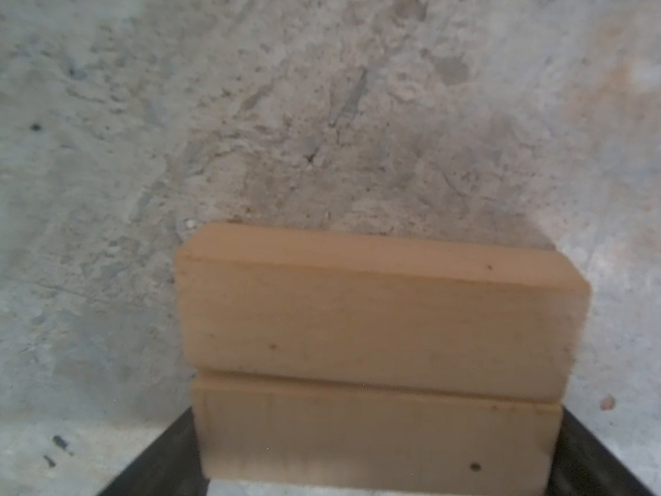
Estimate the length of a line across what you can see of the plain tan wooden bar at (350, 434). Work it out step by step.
Actual size ≈ 7.3 cm
Endpoints: (196, 424), (552, 448)
Size in pixels = √((552 − 196)² + (448 − 424)²) = 357 px
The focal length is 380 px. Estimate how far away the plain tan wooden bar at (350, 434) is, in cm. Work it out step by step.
Distance from the camera = focal length × actual size ÷ size in pixels = 380 × 7.3 ÷ 357 = 7.8 cm
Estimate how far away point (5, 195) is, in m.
0.084
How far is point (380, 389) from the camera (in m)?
0.077
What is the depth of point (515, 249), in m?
0.078
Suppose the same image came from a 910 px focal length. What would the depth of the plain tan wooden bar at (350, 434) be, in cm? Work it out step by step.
Distance from the camera = focal length × actual size ÷ size in pixels = 910 × 7.3 ÷ 357 = 18.6 cm
